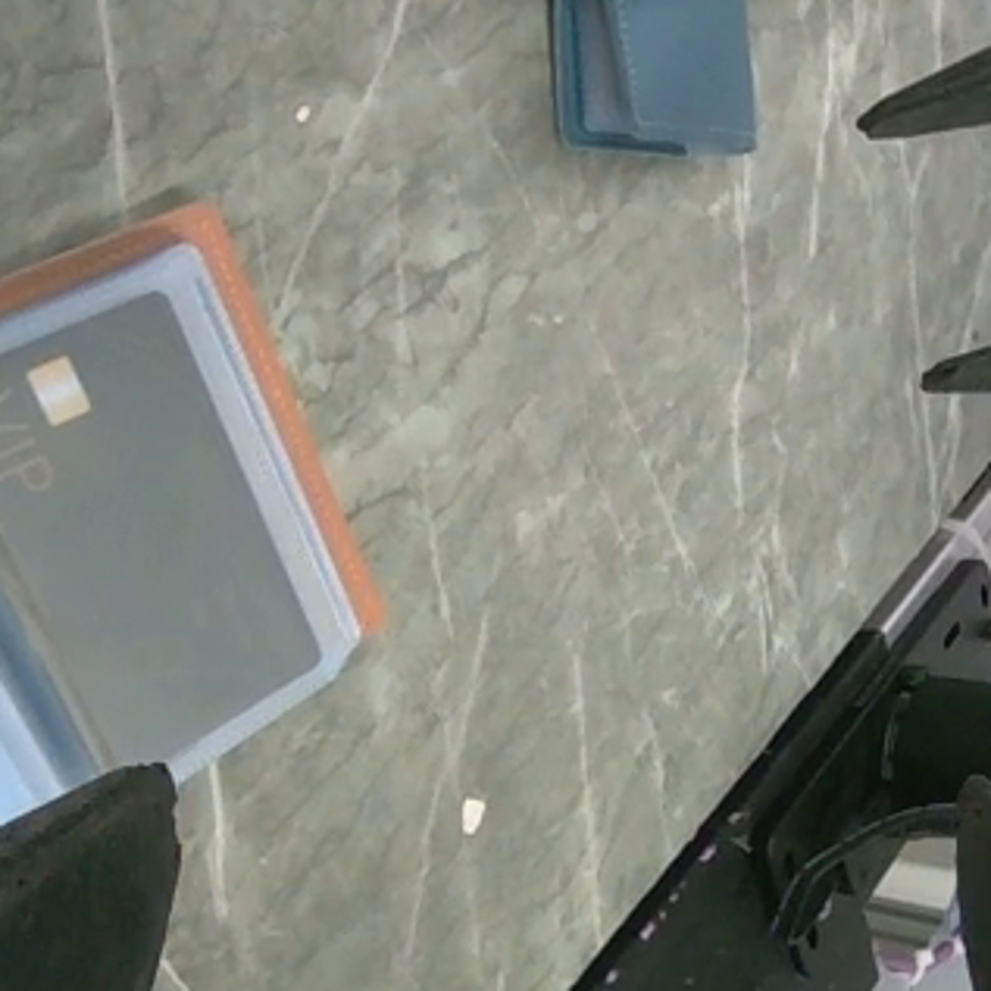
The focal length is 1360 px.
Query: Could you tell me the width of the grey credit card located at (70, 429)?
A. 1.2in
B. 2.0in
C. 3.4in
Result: B. 2.0in
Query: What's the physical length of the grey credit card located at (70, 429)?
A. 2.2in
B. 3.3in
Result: B. 3.3in
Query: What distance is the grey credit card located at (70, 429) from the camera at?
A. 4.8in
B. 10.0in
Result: B. 10.0in
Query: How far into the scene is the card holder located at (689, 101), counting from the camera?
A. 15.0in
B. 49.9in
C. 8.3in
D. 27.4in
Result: A. 15.0in
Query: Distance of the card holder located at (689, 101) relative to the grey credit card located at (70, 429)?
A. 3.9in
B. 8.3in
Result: B. 8.3in
